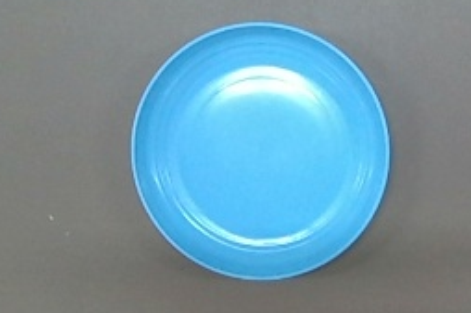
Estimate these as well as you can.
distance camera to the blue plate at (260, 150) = 56.4 centimetres
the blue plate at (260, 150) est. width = 19.7 centimetres
